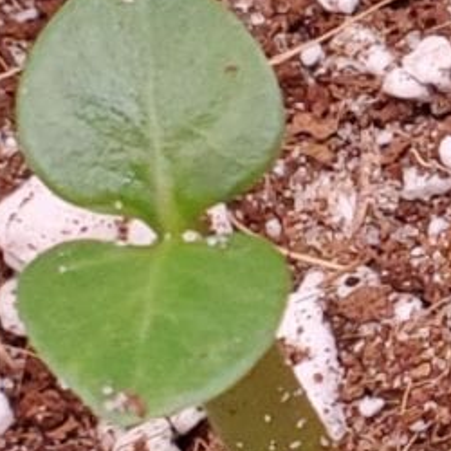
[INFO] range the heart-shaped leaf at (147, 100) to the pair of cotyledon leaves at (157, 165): 4 millimeters
